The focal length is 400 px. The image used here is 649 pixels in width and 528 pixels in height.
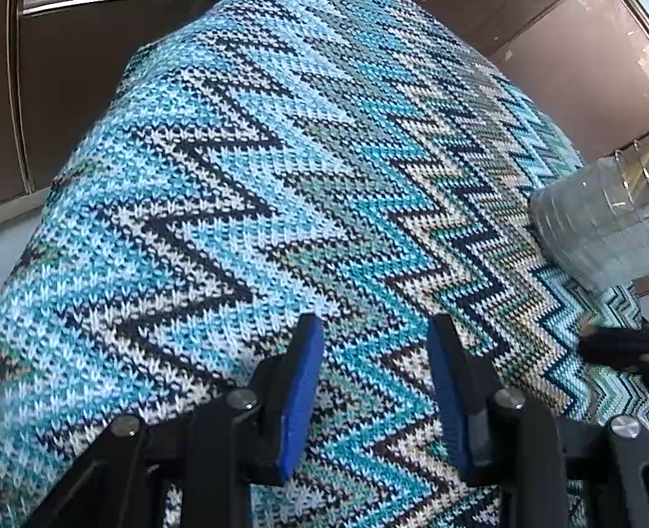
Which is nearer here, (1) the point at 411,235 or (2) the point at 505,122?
(1) the point at 411,235

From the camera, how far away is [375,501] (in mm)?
153

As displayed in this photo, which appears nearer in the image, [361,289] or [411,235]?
[361,289]

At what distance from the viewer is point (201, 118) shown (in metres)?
0.172

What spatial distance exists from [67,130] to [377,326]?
1.368 ft

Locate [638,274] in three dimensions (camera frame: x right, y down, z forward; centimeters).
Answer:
(29.8, 1.9, 29.2)

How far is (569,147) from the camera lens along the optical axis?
0.459 meters

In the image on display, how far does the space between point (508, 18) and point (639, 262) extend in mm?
795

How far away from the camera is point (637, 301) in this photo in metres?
0.430

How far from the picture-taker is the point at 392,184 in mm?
231

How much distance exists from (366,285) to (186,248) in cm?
8.9

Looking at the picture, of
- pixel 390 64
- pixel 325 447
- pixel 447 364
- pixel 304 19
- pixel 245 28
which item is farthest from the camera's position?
pixel 390 64

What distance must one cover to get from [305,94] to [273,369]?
17.4 centimetres

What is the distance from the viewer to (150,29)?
308mm

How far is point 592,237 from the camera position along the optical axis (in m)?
0.274

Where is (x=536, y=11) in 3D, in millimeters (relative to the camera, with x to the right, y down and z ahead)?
(552, -670, 784)

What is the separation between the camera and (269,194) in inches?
7.21

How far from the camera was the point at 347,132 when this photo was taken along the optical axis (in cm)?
22.6

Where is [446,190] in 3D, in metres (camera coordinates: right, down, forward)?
(0.083, -0.050, 0.258)

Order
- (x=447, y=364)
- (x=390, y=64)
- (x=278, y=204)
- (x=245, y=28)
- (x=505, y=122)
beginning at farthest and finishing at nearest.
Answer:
(x=505, y=122) > (x=390, y=64) > (x=245, y=28) > (x=278, y=204) > (x=447, y=364)

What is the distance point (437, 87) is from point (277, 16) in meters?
0.153

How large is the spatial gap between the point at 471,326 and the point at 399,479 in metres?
0.104

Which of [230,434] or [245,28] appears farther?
[245,28]
